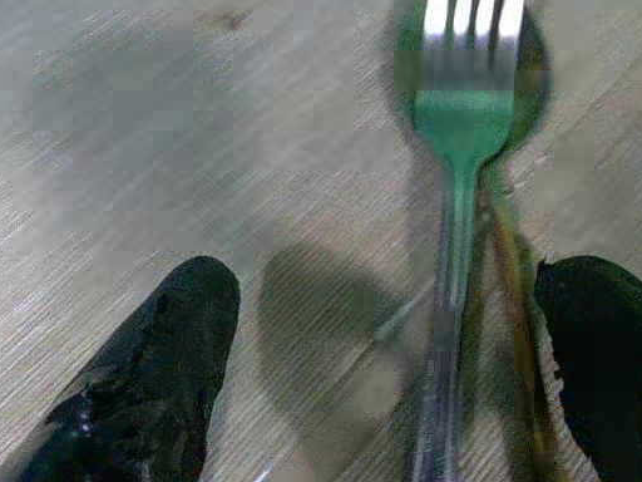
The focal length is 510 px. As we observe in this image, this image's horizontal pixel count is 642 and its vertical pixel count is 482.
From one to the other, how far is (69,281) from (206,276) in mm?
51

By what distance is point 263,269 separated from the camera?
12.0cm

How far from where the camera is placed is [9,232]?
0.132 meters

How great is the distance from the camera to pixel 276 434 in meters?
0.106

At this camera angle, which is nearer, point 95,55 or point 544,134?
point 544,134

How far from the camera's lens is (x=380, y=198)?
123 millimetres

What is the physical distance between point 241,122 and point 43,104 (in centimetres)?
5.9

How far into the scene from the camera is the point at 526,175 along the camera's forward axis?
4.69 inches

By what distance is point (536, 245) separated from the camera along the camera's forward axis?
0.113 meters

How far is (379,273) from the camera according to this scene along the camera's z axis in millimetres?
116

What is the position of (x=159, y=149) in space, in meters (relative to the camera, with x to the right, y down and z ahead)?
(-0.042, -0.024, 0.137)

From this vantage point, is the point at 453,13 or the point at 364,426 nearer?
the point at 364,426

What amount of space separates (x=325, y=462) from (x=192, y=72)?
10.9 centimetres

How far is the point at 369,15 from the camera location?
0.481ft

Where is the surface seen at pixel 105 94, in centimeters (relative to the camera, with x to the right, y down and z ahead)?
(-6.1, -4.1, 14.7)

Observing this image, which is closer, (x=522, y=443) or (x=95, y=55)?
(x=522, y=443)

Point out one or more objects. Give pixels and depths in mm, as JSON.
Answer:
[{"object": "spoon", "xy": [531, 70], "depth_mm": 128}, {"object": "silver fork", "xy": [462, 117], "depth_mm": 121}]

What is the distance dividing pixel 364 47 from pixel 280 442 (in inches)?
4.13
